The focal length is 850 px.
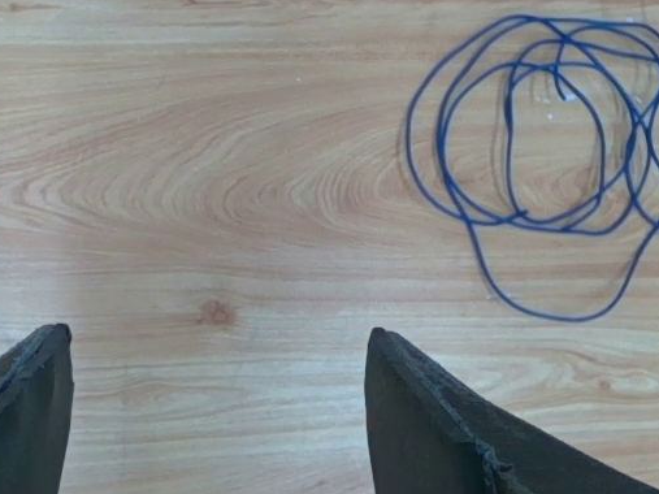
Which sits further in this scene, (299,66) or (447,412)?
(299,66)

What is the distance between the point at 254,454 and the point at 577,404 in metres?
0.15

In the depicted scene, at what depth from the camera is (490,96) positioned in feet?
1.34

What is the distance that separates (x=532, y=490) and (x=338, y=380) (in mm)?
298

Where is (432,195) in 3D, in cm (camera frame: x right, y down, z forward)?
(4.6, -2.4, 39.8)

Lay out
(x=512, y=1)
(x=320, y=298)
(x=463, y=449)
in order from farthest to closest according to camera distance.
(x=512, y=1), (x=320, y=298), (x=463, y=449)

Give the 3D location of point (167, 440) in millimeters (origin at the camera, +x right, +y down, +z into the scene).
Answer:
(-70, 82, 354)

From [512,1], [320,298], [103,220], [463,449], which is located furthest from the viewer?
[512,1]

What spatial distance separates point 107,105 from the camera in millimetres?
358

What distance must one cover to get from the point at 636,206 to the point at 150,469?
261 mm

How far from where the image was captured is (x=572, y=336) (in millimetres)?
412

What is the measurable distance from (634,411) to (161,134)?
10.08 inches

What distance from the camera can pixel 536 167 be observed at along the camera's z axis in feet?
1.36

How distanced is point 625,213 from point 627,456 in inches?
4.51

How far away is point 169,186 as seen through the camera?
1.190ft

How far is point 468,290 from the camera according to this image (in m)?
0.40

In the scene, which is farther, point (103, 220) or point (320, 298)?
point (320, 298)

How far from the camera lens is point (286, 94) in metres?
0.38

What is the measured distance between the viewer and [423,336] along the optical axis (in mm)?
391

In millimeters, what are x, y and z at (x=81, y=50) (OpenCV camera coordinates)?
(-108, -86, 356)

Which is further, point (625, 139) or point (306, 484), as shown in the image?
point (625, 139)

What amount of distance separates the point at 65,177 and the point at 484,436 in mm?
288

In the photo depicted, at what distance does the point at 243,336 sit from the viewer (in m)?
0.37
